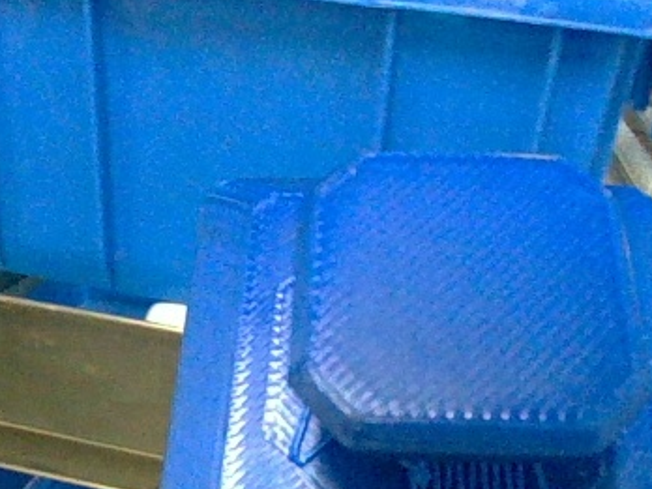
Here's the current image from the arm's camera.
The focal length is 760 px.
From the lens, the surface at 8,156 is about 374 mm away.
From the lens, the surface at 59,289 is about 405 mm away.
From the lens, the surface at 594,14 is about 291 mm away.
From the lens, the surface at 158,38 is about 333 mm away.
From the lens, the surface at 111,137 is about 358 mm away.
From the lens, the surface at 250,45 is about 326 mm away.
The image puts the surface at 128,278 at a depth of 385 mm.
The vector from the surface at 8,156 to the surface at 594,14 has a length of 271 mm.
